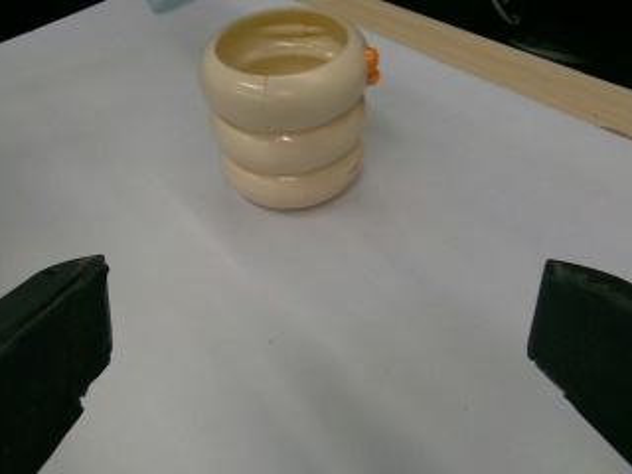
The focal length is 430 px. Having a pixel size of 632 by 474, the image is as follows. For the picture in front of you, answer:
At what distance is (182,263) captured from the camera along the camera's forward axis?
0.893 feet

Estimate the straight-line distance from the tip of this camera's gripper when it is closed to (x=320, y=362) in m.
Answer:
0.133

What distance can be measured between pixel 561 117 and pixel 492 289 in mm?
178

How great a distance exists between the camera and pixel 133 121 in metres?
0.369

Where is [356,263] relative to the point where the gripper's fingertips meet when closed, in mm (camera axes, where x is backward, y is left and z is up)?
(-156, -26, -10)

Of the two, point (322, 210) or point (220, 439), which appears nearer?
point (220, 439)

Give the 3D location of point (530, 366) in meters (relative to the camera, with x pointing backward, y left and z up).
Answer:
(-0.226, -0.107, -0.065)

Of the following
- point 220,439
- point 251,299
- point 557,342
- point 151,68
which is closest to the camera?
point 557,342

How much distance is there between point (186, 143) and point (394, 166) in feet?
0.550

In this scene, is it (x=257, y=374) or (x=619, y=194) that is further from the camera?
(x=619, y=194)

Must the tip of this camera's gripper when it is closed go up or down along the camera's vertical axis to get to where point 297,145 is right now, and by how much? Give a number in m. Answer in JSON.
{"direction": "up", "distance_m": 0.060}

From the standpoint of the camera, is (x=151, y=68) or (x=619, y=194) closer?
(x=619, y=194)

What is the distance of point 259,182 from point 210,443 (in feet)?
0.506

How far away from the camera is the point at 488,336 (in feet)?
0.777

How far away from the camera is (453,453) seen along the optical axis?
203mm

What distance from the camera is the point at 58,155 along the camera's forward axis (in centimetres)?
34.5

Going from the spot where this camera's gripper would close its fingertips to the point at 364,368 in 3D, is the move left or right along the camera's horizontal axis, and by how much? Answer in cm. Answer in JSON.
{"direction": "right", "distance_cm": 2.7}

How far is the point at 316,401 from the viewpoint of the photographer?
0.218 m

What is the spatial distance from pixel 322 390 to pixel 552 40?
1.733 m

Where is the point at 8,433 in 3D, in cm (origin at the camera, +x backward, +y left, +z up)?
(-5.5, 4.2, -2.7)

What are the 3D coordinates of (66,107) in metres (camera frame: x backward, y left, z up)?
(-0.388, 0.239, 0.124)

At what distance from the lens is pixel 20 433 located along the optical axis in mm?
58

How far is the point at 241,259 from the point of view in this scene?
272 millimetres

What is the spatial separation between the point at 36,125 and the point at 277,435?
1.157 feet

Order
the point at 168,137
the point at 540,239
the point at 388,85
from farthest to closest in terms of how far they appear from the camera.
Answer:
the point at 388,85 > the point at 168,137 > the point at 540,239

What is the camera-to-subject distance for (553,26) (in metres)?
1.521
